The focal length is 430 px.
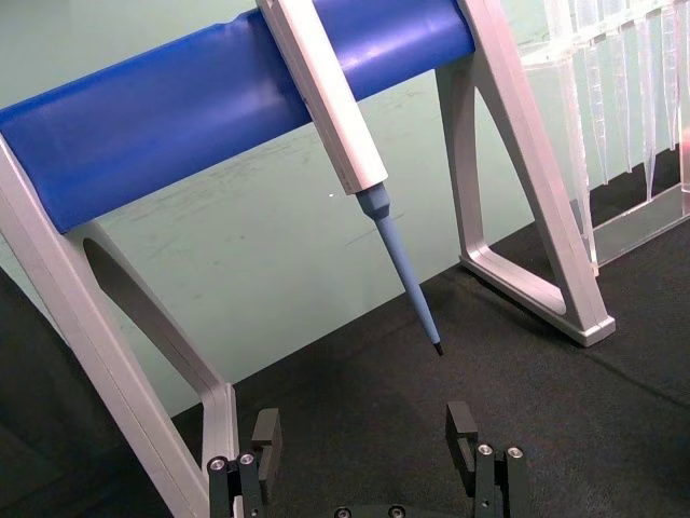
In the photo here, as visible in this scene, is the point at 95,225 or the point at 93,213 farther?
the point at 95,225

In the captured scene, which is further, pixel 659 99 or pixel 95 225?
pixel 659 99

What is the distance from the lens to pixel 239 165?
2.109ft

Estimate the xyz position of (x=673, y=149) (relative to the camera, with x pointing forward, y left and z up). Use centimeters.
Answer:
(45.1, -35.0, 11.1)

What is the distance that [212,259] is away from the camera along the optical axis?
0.68 m

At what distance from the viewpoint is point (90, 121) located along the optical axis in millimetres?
226

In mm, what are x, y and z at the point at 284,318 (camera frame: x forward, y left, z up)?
(747, 110, -116)

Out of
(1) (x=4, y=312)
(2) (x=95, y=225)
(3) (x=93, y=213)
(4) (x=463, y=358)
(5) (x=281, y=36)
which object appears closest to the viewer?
(5) (x=281, y=36)

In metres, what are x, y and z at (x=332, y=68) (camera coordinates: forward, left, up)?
(0.215, 0.007, 0.093)

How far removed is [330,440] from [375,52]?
26.1cm

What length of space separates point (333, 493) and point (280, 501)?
1.51 inches

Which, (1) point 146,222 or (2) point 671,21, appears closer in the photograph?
(2) point 671,21

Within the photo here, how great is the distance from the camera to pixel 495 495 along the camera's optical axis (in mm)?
130

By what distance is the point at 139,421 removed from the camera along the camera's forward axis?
0.24 metres

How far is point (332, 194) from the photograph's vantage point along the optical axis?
70.5 centimetres

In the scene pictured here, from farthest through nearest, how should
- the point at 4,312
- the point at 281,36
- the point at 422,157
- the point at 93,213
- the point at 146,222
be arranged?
the point at 422,157 → the point at 146,222 → the point at 4,312 → the point at 93,213 → the point at 281,36

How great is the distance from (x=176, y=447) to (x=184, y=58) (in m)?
0.22

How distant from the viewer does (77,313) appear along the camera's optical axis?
227 millimetres

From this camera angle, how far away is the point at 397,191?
0.74m

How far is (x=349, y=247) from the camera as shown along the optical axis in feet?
2.44

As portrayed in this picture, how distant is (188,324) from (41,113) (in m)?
0.52

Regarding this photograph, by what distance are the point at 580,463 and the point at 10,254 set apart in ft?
2.27

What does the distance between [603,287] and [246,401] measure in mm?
318
